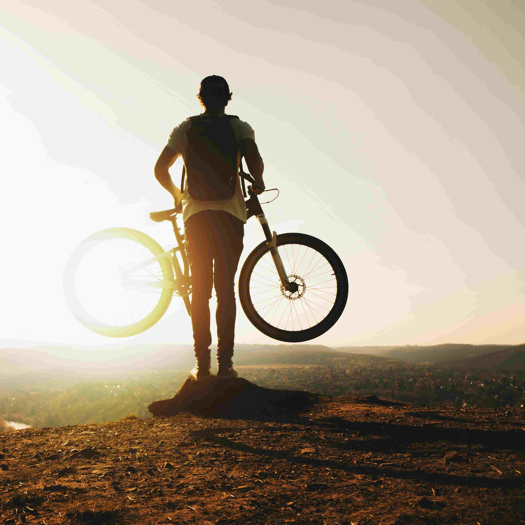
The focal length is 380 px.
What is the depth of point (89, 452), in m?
3.26
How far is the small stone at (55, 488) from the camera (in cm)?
248.2
